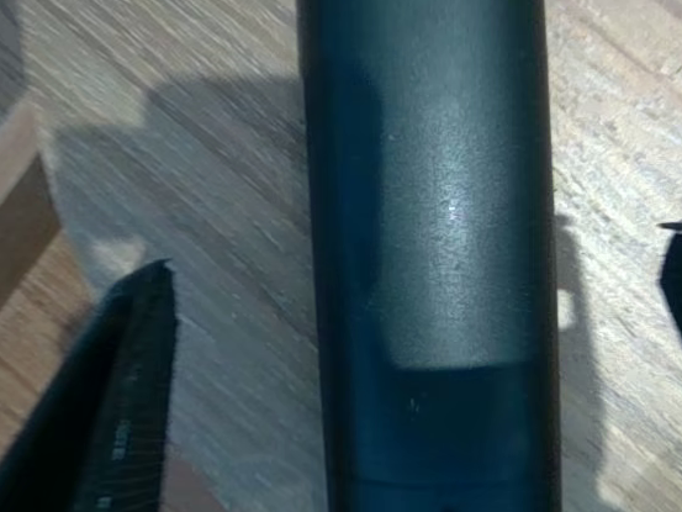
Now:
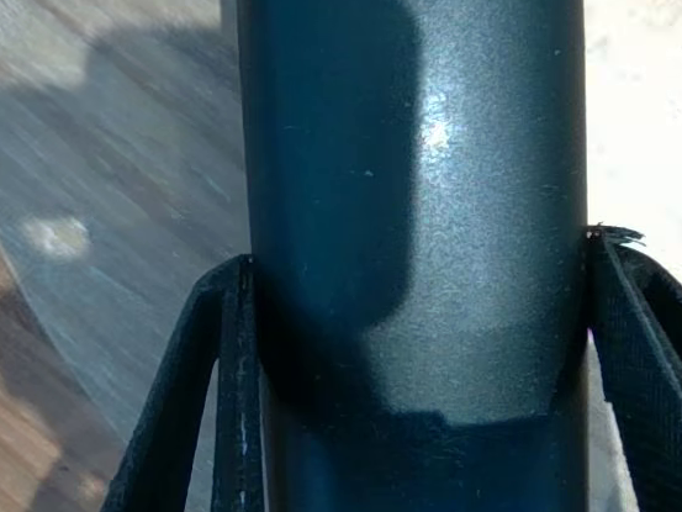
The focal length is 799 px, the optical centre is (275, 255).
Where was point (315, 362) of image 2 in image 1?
moved
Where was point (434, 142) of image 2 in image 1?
[459, 215]
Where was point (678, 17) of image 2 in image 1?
[676, 108]
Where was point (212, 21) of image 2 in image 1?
[277, 97]
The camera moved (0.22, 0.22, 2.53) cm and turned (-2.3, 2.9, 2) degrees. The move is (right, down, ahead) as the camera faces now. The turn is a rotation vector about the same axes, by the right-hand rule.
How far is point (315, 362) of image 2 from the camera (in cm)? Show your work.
Match in image 1: it moved, so can't triangulate
Depth by eye ~ 10.9 cm
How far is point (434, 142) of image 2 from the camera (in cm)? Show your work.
Match in image 1: (459, 215)
Lens distortion: small
Without the rotation = (459, 215) rotated by (2.3, -2.9, -2) degrees = (415, 178)
Shift in y = 178 - 142 = 36 px
Pixels from centre = 178 - 255 = -77 px
Depth = (focal length * move down - pixels from centre * move ahead) / shift = (799 * 0.22 - (-77) * 2.53) / 36 = (175.78 - (-194.81)) / 36 = 370.59 / 36 = 10.3 cm
